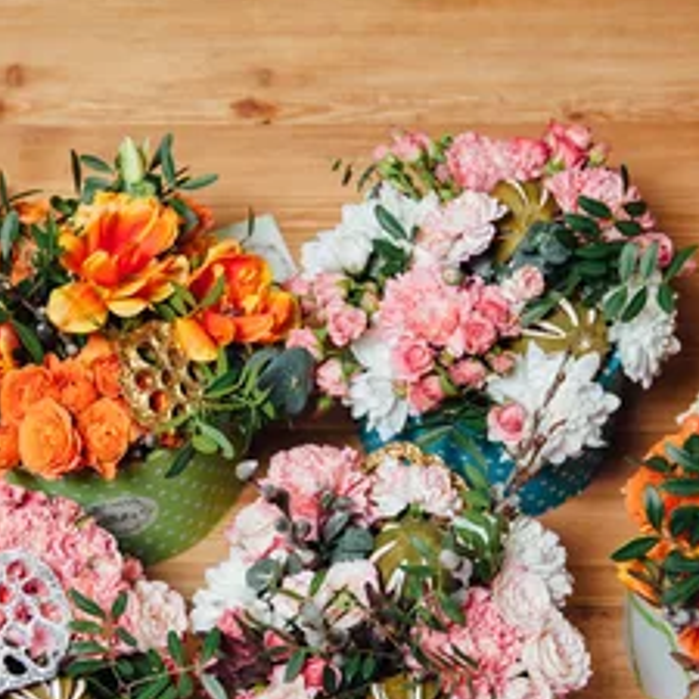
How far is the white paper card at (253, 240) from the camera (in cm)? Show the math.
Edge pixels: (230, 223), (295, 274)
True size ≈ 7.7 cm
Size in the image = sqrt((295 - 230)^2 + (274 - 223)^2) = 83 px
Focal length ≈ 1500 px
Depth = focal length * true size / size in the image = 1500 * 7.7 / 83 = 139.2 cm
